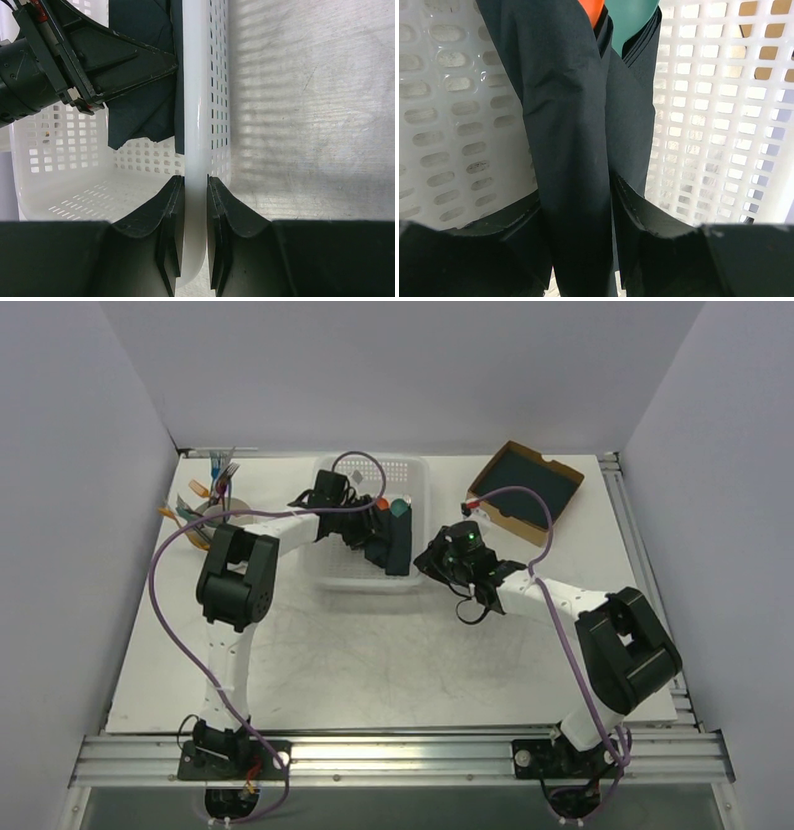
How far off is the utensils at column 593, row 10 from the hand's fingertips (meters)? No need to be exact. Answer in JSON.
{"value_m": 0.09}

What about the paper napkin at column 571, row 123, within 0.05m of the jaw tips? Answer in JSON.
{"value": false}

